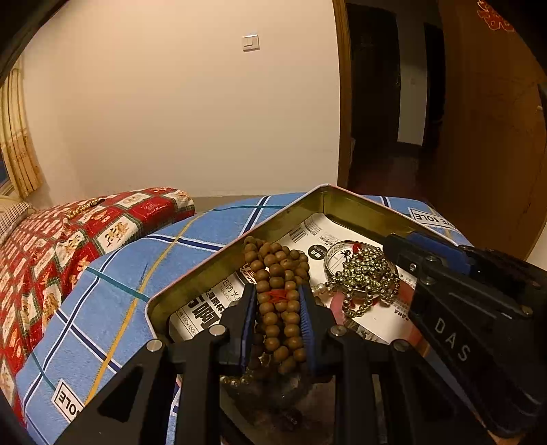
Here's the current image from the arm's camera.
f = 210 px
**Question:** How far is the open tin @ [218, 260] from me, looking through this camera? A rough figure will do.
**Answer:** 6 inches.

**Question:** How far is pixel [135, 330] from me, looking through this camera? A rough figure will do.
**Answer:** 6 inches.

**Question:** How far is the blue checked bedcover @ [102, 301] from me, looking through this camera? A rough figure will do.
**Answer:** 6 inches.

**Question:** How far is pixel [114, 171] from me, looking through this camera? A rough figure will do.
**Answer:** 49 inches.

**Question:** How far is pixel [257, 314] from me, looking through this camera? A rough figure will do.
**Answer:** 4 inches.

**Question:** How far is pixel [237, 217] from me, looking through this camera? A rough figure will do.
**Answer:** 10 inches.

